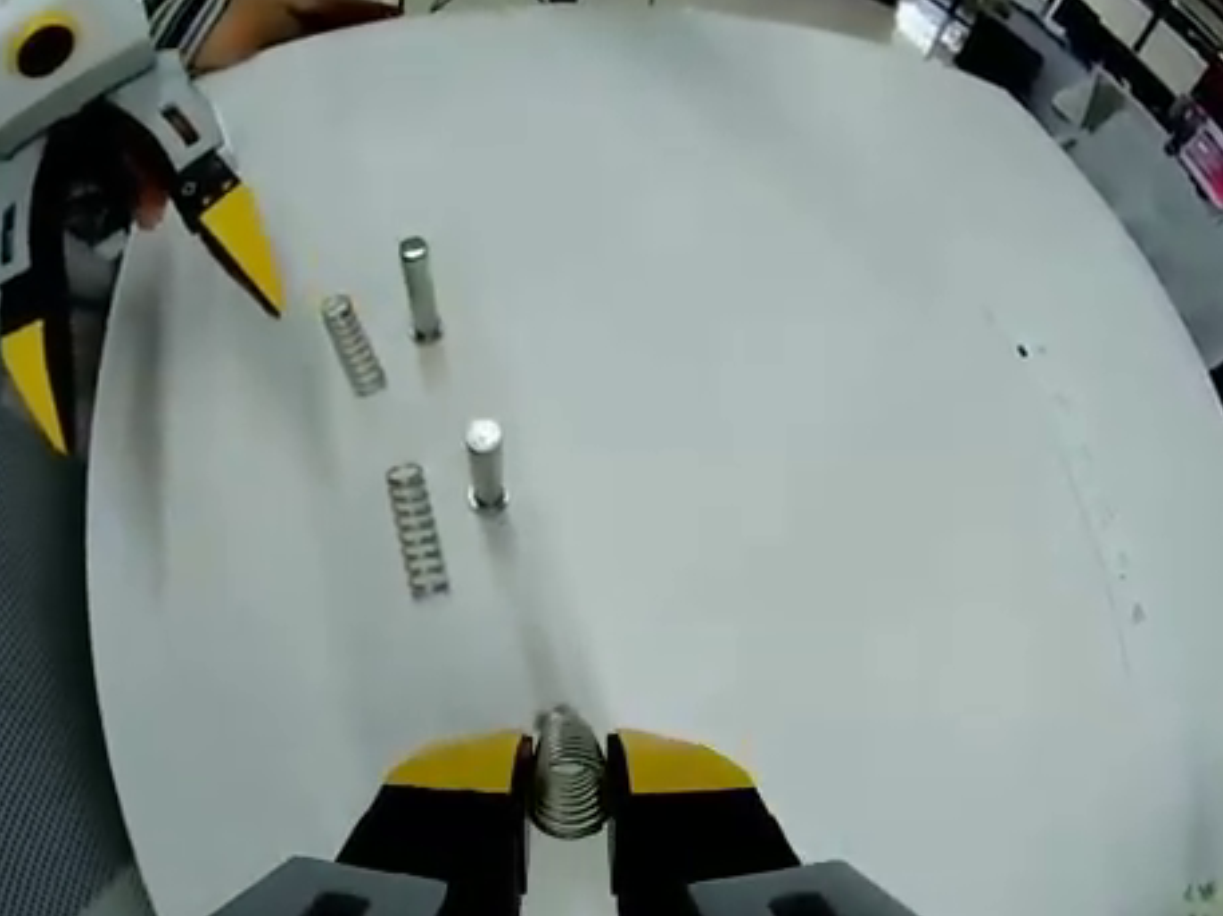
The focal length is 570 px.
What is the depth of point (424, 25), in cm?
38.7
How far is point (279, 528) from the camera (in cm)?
21.8
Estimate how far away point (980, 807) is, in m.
0.19
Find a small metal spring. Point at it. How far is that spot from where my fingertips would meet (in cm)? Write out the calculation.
Where the fingertips would meet: at (564, 751), depth ≈ 12.5 cm
Small metal spring: at (410, 499), depth ≈ 22.4 cm
Forward = object depth - fingertip depth = 22.4 - 12.5 = 9.9 cm
Right of the fingertips ≈ -5.9 cm
Down from the fingertips ≈ -5.9 cm
Total distance = √(forward² + right² + down²) = √(9.9² + (-5.9)² + (-5.9)²) = 12.9 cm
